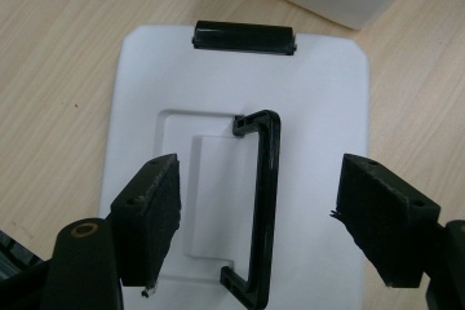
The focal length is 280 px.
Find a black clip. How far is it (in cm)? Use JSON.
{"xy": [243, 36], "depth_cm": 19.1}
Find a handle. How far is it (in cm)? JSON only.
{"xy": [262, 199], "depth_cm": 14.5}
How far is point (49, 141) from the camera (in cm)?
21.8
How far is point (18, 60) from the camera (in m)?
0.223
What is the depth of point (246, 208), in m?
0.185
